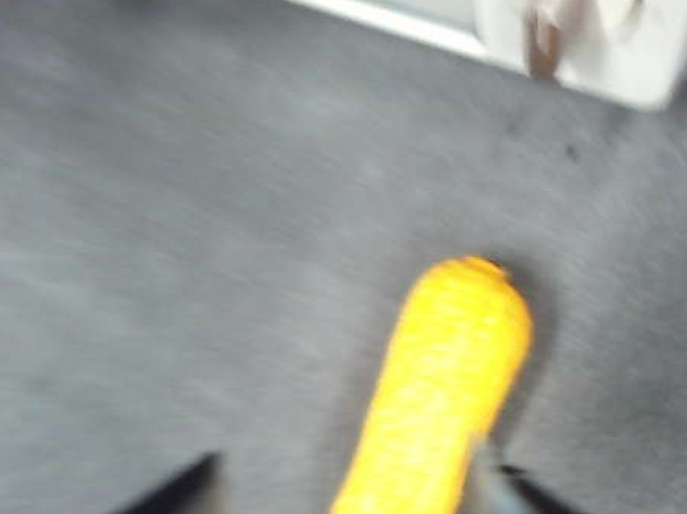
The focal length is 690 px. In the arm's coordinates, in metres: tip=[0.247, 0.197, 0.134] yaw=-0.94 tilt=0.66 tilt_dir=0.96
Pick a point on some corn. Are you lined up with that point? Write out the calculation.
Corn: pixel (422, 448)
Going straight down, the gripper lands at: (418, 487)
Error right in the image: about 0.001 m
Error up in the image: about 0.012 m
Image right, in the arm's axes = (cos(yaw), sin(yaw)) = (cos(-0.94), sin(-0.94)) = (0.590, -0.808)
Image up, in the arm's axes = (-sin(yaw), cos(yaw)) = (0.808, 0.590)
Move = error right * image right + error up * image up = 0.001 * (0.590, -0.808) + 0.012 * (0.808, 0.590) = (0.010, 0.006) m
Goal = tip + move = (0.247, 0.197) + (0.010, 0.006) = (0.257, 0.203) m
Length of the move = sqrt(0.010^2 + 0.006^2) = 0.012 m
Lined up (within 0.02 m)? 0.012 < 0.02, so yes
